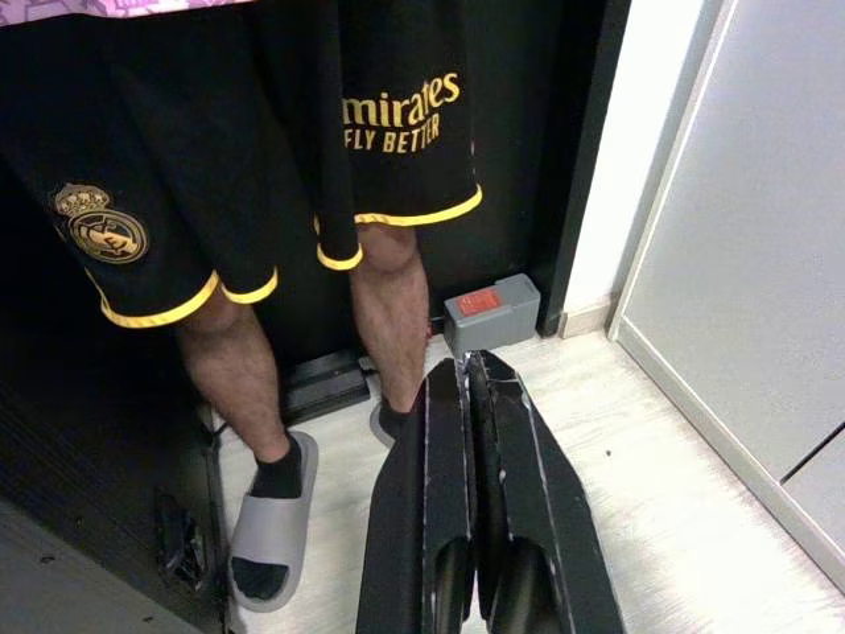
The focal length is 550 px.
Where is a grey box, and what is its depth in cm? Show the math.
Position in the image: (489, 317)
Endpoints: (443, 333), (538, 301)
Apparent size = √((538 − 443)² + (333 − 301)²) = 100 px
Actual size ≈ 18.9 cm
Depth = focal length × actual size ÷ apparent size = 550 × 18.9 ÷ 100 = 104.0 cm
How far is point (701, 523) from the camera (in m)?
0.838
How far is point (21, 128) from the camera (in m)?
0.322
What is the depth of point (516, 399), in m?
0.086
